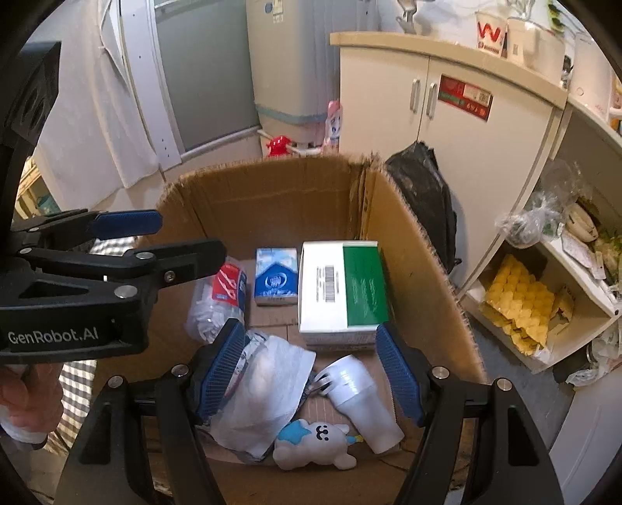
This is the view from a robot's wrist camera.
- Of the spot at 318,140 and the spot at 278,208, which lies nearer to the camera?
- The spot at 278,208.
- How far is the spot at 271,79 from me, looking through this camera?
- 806 mm.
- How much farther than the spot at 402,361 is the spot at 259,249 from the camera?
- 231 mm.
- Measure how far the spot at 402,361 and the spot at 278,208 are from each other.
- 225 mm.
